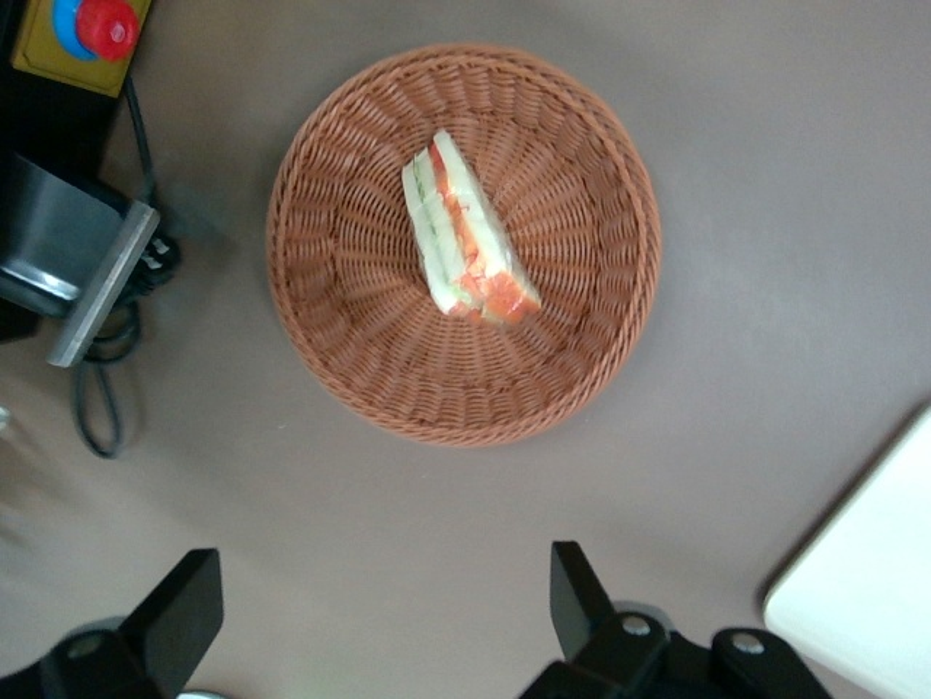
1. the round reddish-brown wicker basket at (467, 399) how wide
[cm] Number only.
29.3
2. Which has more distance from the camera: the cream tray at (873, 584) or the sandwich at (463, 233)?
cream tray
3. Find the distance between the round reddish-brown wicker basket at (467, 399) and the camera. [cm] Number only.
47.2
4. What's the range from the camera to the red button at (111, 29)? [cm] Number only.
38.7
